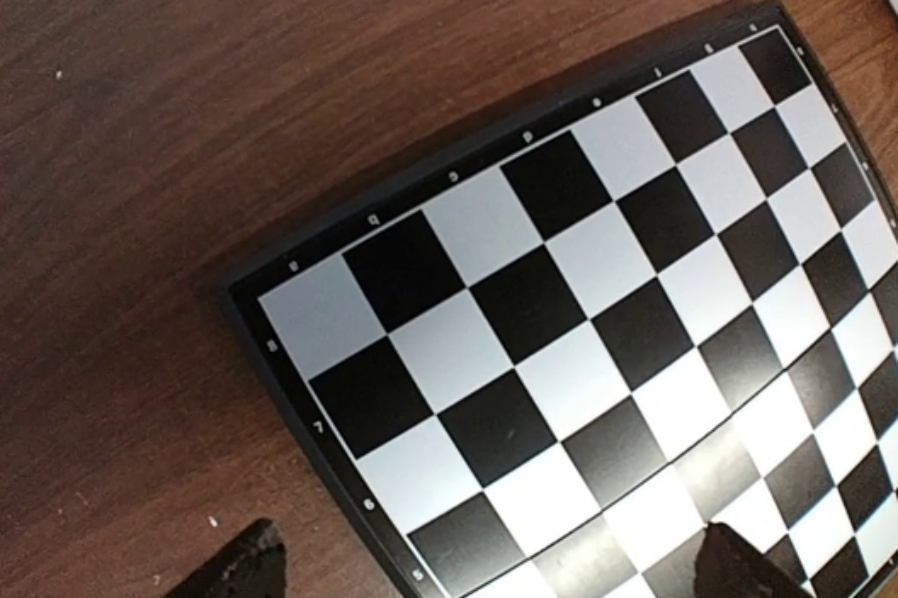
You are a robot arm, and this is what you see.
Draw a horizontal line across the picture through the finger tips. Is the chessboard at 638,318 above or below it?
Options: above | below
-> above
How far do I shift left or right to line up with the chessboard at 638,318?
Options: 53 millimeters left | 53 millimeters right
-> 53 millimeters right
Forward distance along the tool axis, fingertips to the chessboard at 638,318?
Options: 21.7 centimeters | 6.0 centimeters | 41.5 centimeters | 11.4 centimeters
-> 11.4 centimeters
